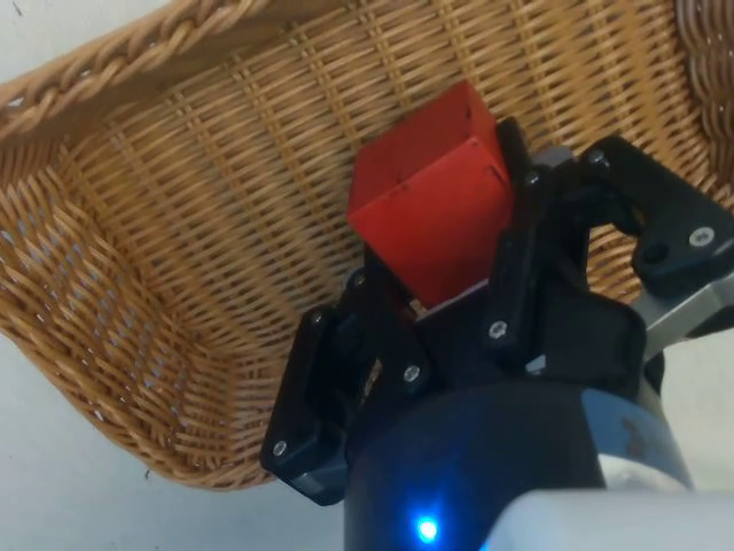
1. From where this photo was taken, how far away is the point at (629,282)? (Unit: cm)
approximately 28.7 cm
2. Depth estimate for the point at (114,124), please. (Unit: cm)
approximately 26.6 cm
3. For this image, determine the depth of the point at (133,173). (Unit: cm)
approximately 27.9 cm
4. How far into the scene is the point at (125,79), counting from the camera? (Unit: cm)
approximately 21.2 cm
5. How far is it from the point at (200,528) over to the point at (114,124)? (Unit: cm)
approximately 25.8 cm
